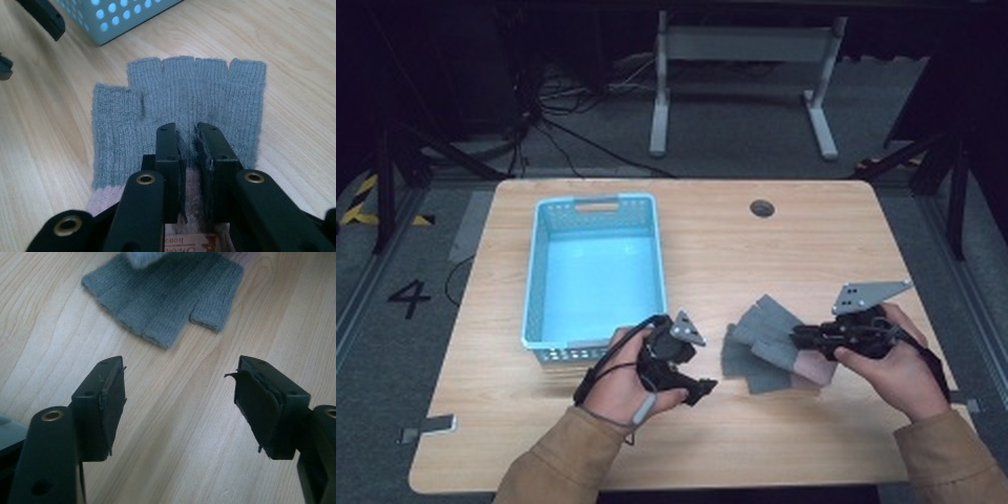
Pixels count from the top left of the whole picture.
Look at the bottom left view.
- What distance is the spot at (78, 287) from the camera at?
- approx. 0.188 m
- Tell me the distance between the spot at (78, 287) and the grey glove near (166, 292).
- approx. 0.073 m
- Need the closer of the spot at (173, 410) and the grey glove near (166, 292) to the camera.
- the spot at (173, 410)
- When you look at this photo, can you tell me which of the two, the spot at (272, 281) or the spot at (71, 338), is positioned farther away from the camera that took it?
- the spot at (272, 281)
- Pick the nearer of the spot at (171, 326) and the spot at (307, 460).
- the spot at (307, 460)
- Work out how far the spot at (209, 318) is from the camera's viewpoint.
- approx. 0.186 m
